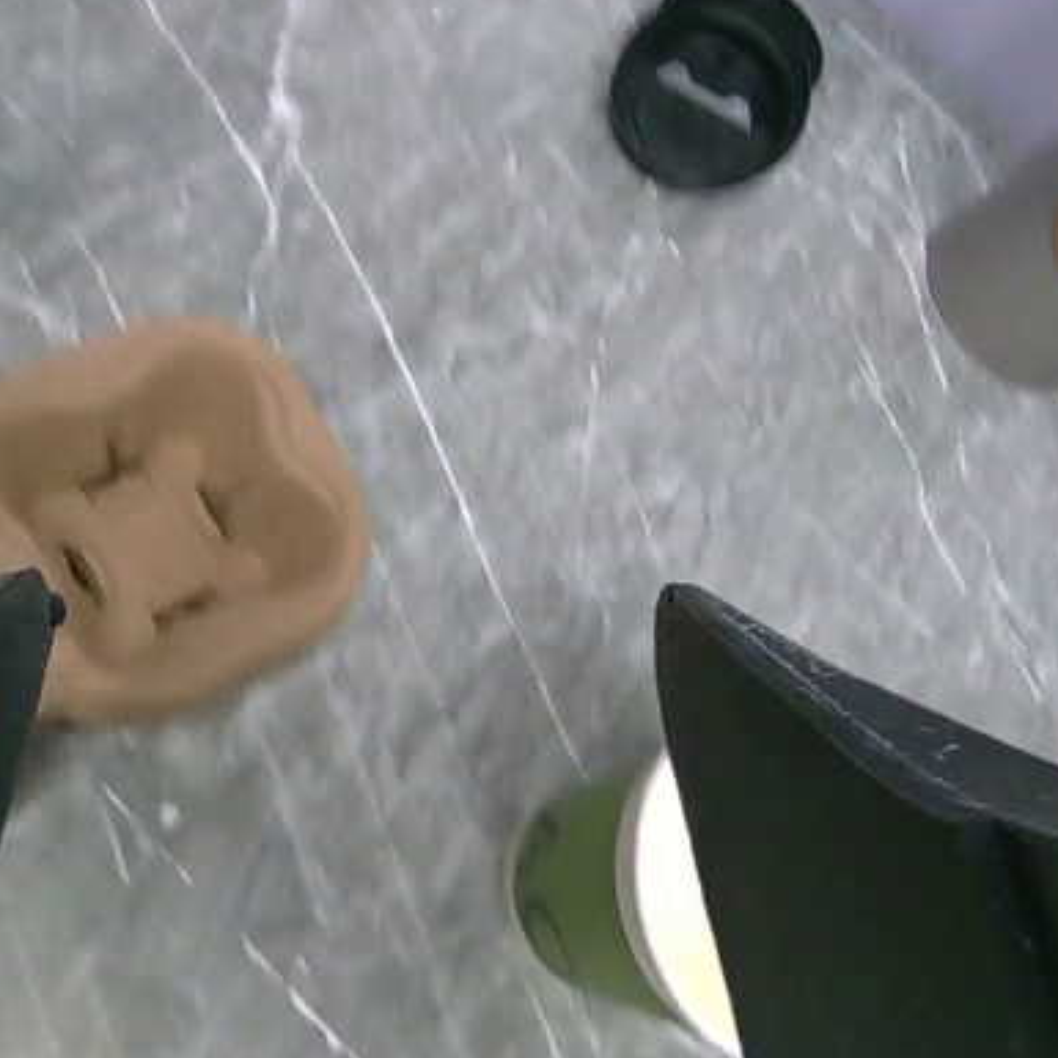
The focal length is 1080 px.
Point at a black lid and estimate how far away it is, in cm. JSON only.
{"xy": [713, 78], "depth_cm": 50.5}
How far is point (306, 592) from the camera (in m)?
0.30
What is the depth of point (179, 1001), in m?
0.32
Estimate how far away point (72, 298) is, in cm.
38.5
